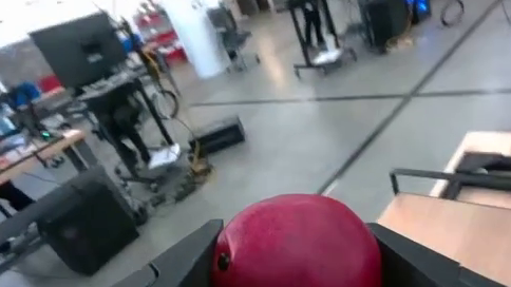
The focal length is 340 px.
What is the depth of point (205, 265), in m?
0.08
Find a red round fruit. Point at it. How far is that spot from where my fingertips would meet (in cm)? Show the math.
Where the fingertips would meet: at (294, 236), depth ≈ 11.0 cm
Red round fruit: at (298, 261), depth ≈ 7.7 cm
Forward = object depth - fingertip depth = 7.7 - 11.0 = -3.3 cm
Right of the fingertips ≈ -0.2 cm
Down from the fingertips ≈ 0.0 cm
Straight-line distance = √(forward² + right² + down²) = √((-3.3)² + (-0.2)² + 0.0²) = 3.3 cm
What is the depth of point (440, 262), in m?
0.08
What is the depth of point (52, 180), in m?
3.01
